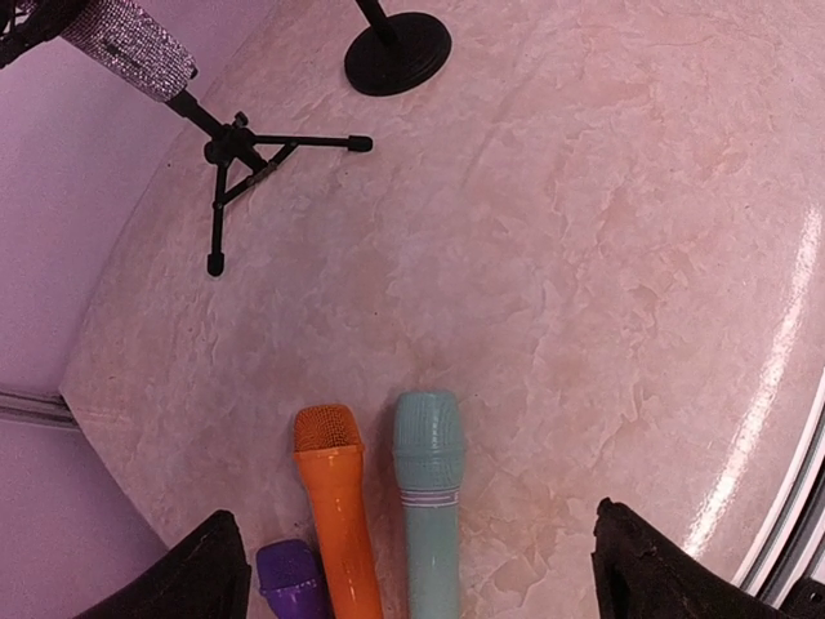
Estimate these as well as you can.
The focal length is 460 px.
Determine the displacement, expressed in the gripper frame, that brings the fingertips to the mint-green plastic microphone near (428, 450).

0.8 cm right, 10.3 cm down and 13.6 cm forward

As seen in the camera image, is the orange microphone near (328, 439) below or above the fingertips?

above

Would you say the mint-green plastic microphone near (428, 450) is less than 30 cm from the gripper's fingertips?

yes

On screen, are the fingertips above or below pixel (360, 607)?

above

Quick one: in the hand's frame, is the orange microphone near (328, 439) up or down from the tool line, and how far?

11.0 cm down

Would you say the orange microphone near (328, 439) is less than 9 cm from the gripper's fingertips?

no

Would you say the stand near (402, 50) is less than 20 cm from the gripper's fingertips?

no

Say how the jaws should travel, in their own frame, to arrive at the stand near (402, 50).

1.0 cm left, 13.9 cm up and 39.2 cm forward

